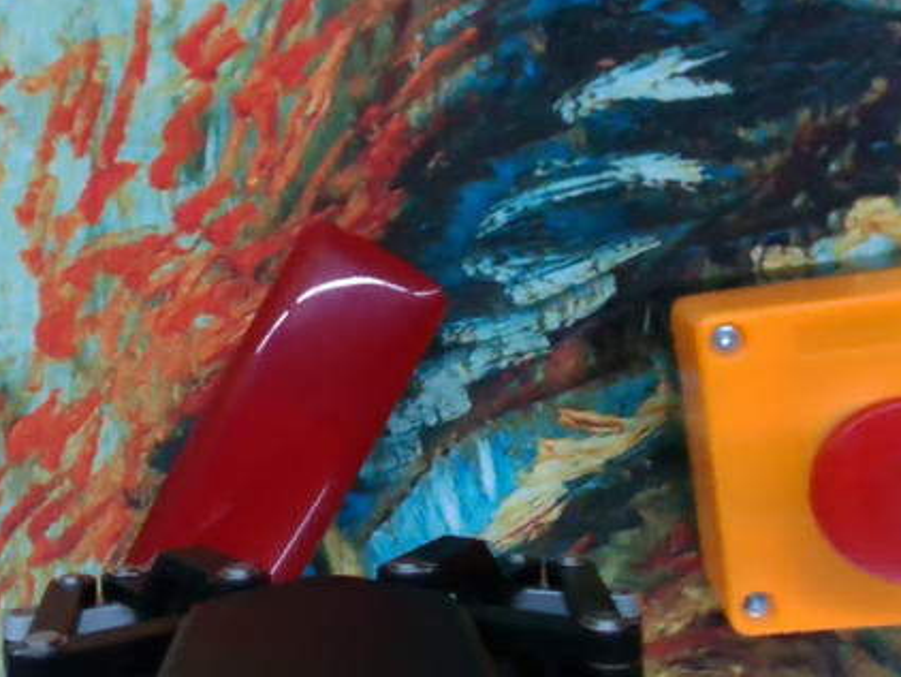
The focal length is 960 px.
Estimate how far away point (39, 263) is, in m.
0.314
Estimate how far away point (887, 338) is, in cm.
21.5
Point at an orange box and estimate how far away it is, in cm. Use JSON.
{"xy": [842, 368], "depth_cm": 21.7}
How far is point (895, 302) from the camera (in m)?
0.214
